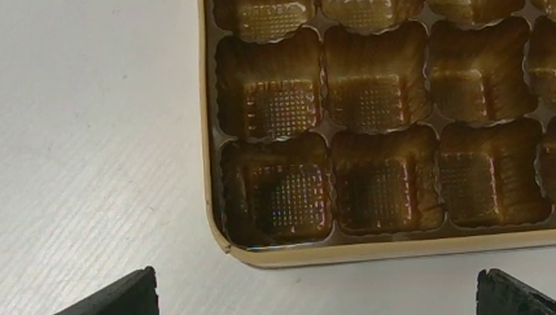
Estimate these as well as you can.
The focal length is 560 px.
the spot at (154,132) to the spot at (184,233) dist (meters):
0.05
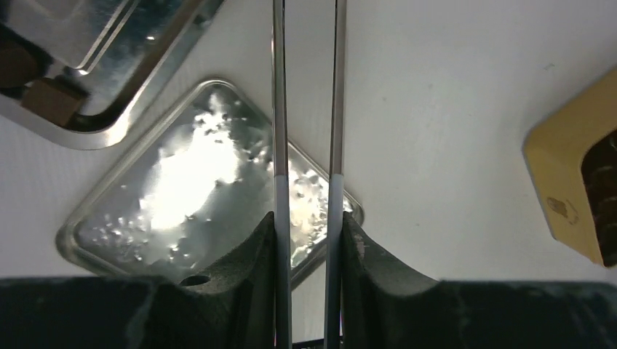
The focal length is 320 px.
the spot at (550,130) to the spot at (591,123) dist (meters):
0.03
